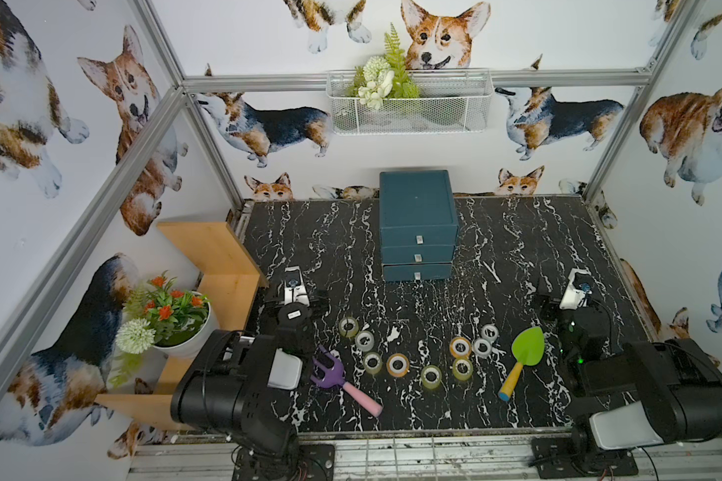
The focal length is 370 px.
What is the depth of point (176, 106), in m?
0.915
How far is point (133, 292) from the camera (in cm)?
75.1
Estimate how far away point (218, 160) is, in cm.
110.3
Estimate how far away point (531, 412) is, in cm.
81.7
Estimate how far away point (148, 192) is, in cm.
81.6
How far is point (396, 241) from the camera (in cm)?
90.1
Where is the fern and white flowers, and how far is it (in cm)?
(378, 79), 80.7 cm
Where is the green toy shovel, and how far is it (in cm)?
(528, 347), 91.6 cm
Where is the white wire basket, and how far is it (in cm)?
(449, 102), 86.2 cm
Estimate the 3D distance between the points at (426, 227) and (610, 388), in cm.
47.3
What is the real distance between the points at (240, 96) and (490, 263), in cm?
82.7
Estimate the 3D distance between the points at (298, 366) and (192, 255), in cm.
42.2
